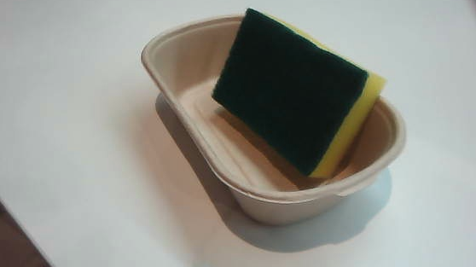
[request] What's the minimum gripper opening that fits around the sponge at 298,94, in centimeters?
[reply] 6.9 centimeters.
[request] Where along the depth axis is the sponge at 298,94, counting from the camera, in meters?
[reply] 0.238 meters.
